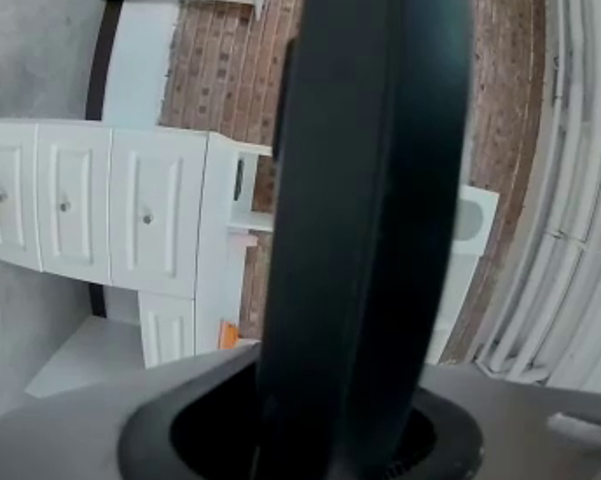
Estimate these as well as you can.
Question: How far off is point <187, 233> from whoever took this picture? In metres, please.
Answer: ~0.575 m

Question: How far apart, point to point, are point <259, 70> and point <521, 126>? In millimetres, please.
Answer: ~1617 mm

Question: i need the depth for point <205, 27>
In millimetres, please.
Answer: ~939 mm

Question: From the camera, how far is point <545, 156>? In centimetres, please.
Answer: ~125.9 cm

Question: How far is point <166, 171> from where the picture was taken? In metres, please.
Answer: ~0.527 m

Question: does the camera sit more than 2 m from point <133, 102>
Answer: no

